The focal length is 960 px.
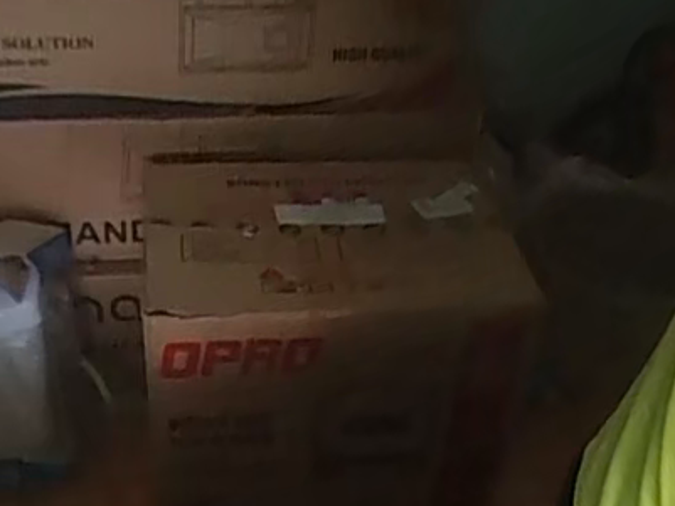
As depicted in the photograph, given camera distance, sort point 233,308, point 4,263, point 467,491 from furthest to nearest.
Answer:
point 467,491 > point 4,263 > point 233,308

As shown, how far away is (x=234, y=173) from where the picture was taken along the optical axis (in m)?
1.424

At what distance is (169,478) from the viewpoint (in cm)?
123.4

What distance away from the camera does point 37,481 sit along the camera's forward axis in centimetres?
132.9

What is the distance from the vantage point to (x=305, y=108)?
4.935ft

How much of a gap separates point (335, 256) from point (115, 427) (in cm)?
47.2

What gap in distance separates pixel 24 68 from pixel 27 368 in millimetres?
425

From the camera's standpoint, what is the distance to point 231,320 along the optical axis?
3.671ft

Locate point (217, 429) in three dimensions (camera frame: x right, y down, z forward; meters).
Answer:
(-0.152, 0.224, 1.210)

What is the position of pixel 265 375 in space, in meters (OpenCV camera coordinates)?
(-0.089, 0.151, 1.174)

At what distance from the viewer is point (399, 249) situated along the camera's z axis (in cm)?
126.4

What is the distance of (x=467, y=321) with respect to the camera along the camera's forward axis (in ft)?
4.145

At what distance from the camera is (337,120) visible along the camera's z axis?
1.544m

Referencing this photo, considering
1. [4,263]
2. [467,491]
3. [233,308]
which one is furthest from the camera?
[467,491]

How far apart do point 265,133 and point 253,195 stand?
0.149 metres

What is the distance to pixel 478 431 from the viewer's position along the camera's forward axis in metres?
1.378

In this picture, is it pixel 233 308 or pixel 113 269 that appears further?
pixel 113 269

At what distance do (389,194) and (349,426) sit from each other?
0.367m

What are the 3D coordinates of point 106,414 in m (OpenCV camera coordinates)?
(-0.346, 0.243, 1.426)

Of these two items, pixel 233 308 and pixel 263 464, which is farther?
pixel 263 464

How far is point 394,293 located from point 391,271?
1.30 inches

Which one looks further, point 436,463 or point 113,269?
point 113,269

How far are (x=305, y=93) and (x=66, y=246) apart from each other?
17.04 inches
